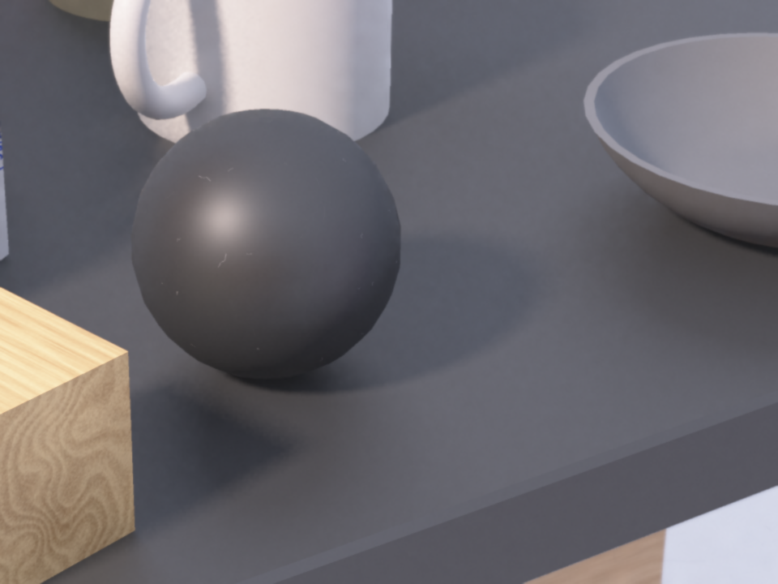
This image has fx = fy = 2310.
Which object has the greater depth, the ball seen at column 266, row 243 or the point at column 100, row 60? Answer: Of the ball seen at column 266, row 243 and the point at column 100, row 60, the camera is farther from the point at column 100, row 60.
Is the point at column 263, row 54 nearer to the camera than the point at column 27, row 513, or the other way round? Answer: Of the point at column 263, row 54 and the point at column 27, row 513, the one nearer the lens is the point at column 27, row 513.
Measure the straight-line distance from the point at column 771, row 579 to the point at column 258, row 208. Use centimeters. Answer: distance from the point at column 771, row 579 to the point at column 258, row 208 is roughly 157.2 centimetres
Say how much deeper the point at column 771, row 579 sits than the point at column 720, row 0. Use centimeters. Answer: With the point at column 720, row 0 set to zero depth, the point at column 771, row 579 sits at 122.5 centimetres.
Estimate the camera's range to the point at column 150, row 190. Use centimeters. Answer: The range from the camera to the point at column 150, row 190 is 55.7 centimetres.
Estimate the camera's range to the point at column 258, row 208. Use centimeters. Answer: In this image, the depth of the point at column 258, row 208 is roughly 53.9 centimetres.
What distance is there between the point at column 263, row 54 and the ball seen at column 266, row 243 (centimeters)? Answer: The distance from the point at column 263, row 54 to the ball seen at column 266, row 243 is 15.3 centimetres.
